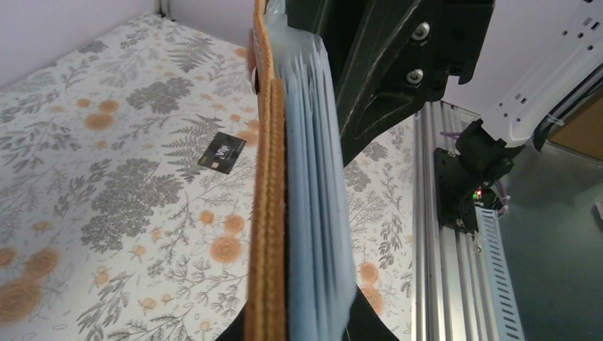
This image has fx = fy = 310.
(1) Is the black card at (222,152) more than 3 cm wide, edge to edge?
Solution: yes
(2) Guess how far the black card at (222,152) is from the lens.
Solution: roughly 51.5 cm
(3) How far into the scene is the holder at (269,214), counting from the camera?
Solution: roughly 6.8 cm
